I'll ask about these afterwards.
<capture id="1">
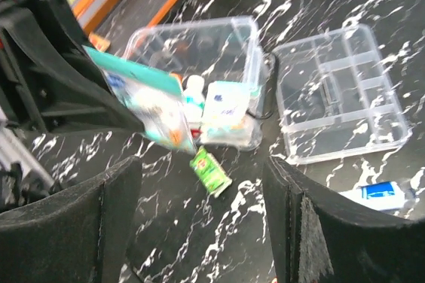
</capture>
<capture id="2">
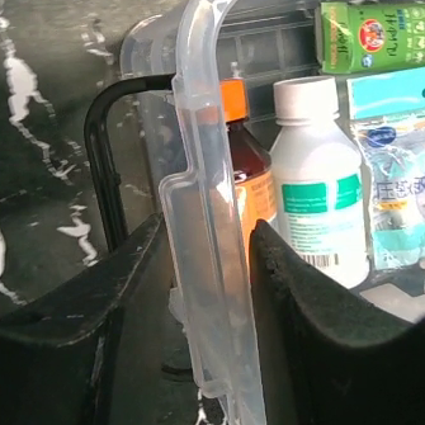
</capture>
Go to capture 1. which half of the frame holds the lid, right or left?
right

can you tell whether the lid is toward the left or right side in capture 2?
right

